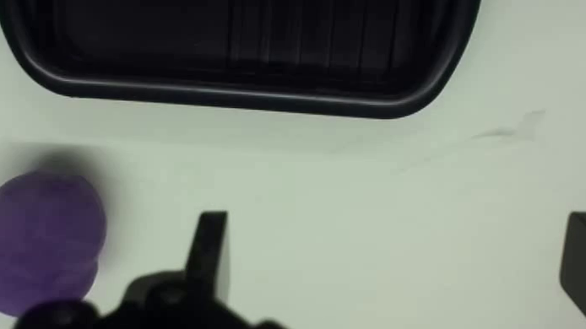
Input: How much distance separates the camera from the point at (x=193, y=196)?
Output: Along the camera's viewing axis, the point at (x=193, y=196) is 37.9 cm out.
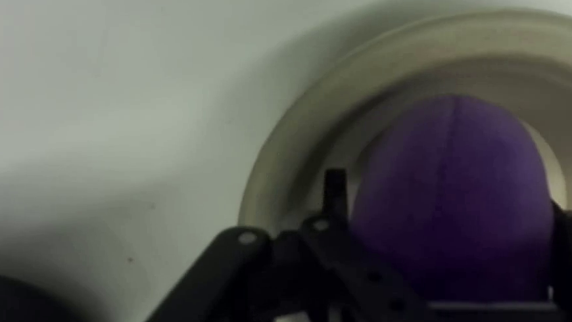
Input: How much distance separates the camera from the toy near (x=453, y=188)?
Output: Along the camera's viewing axis, the toy near (x=453, y=188) is 11.9 cm out.
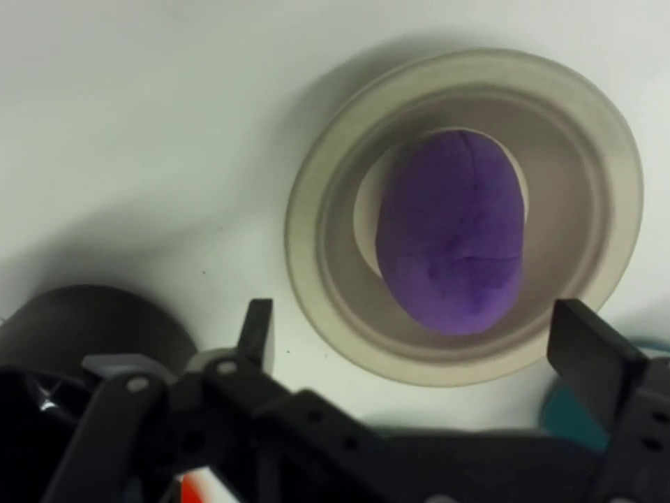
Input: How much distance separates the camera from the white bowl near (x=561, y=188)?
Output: Along the camera's viewing axis, the white bowl near (x=561, y=188) is 24.4 cm out.
